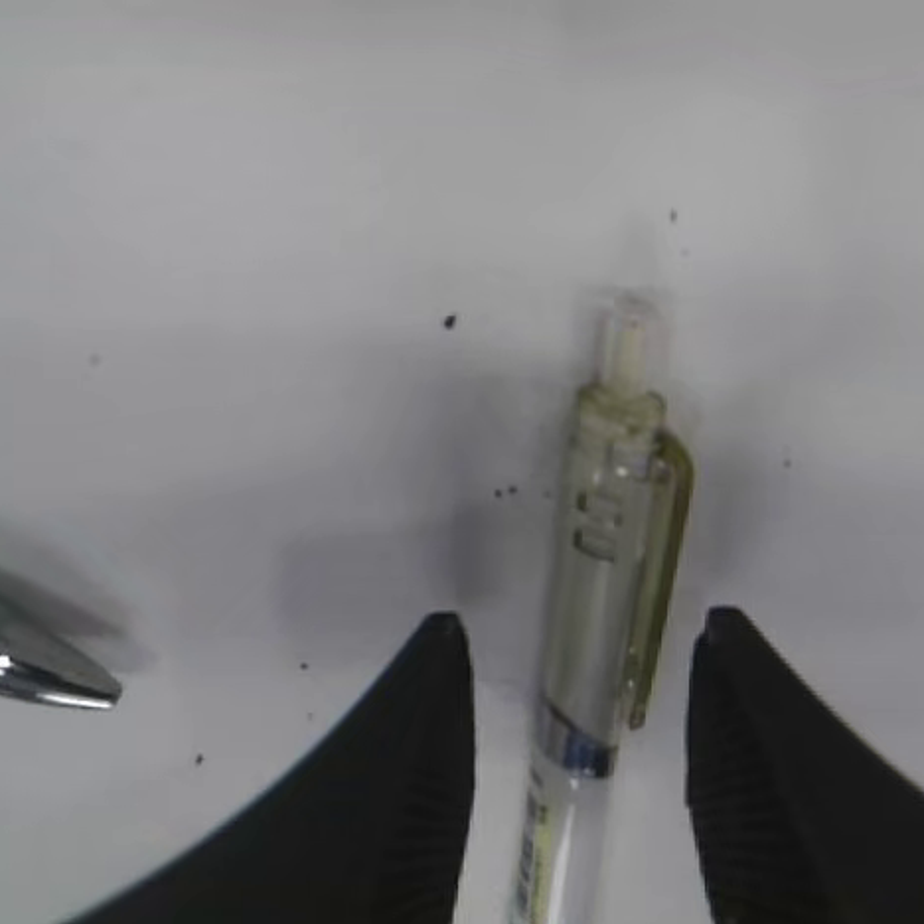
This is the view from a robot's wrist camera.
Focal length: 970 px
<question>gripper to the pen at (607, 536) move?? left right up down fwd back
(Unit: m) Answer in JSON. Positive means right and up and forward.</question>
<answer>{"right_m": 0.004, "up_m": 0.014, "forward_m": 0.002}</answer>
